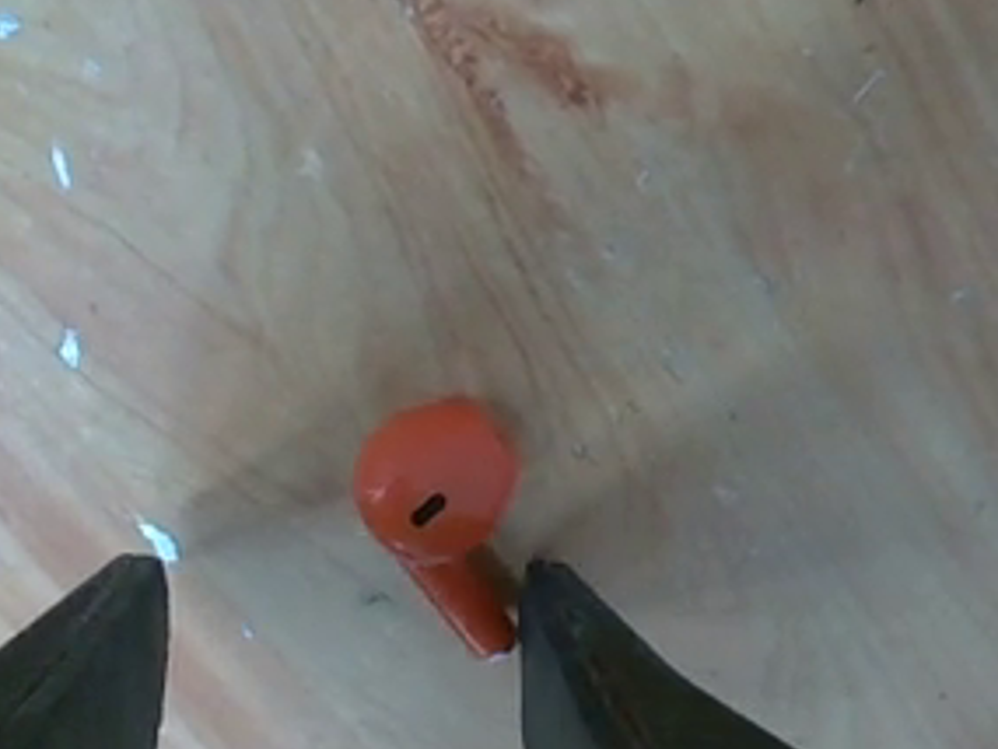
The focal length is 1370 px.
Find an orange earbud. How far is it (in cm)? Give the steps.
Pixel: (435, 470)
Opposite edges: (369, 528), (495, 528)
Apparent size = 495 - 369 = 126 px
Physical size ~ 1.3 cm
Distance from the camera = focal length * physical size / apparent size = 1370 * 1.3 / 126 = 14.1 cm
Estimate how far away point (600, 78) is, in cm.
11.7
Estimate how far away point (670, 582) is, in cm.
14.6
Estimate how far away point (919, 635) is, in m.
0.144
